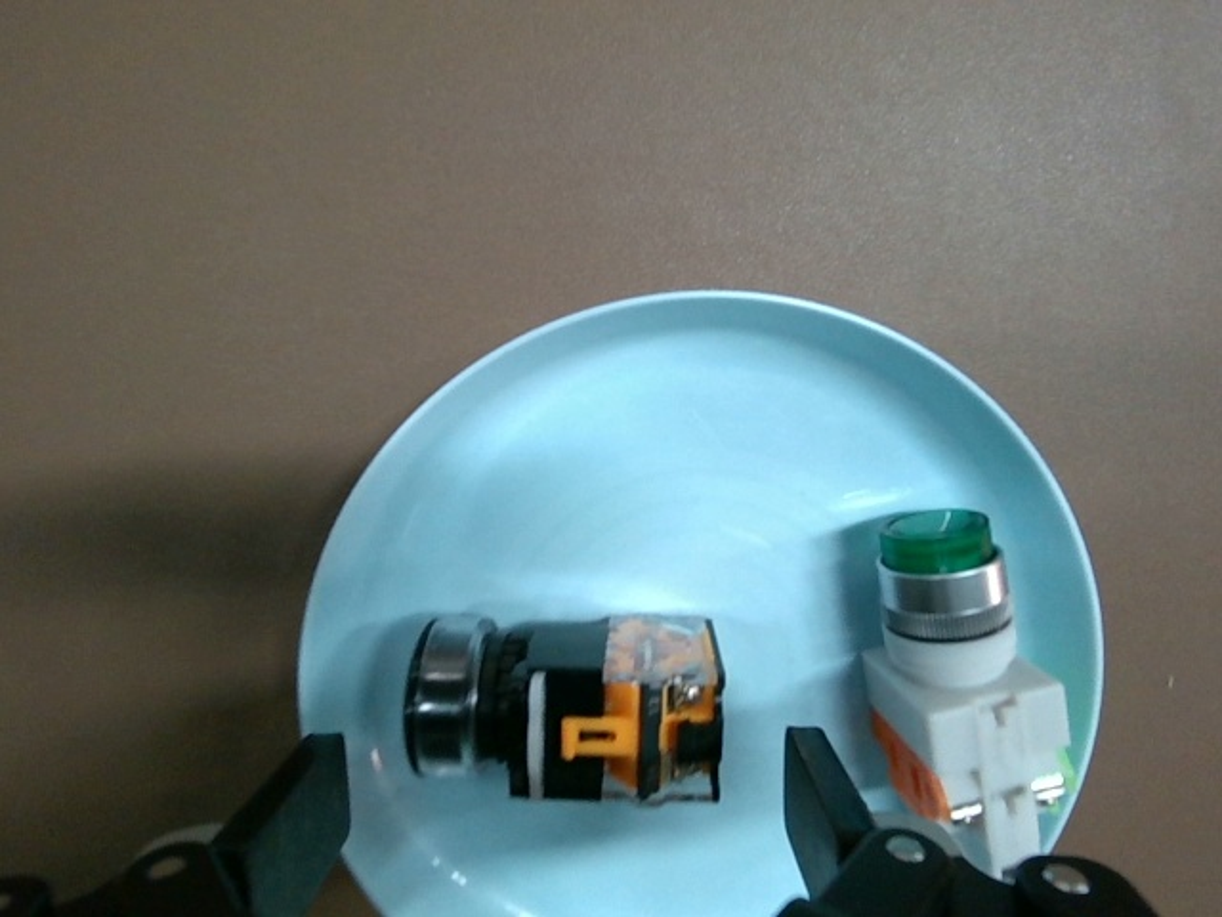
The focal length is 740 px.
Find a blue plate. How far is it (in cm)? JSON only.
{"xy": [701, 453], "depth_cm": 17.5}
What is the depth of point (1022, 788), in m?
0.154
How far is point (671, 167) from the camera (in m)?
0.169
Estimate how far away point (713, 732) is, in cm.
15.1
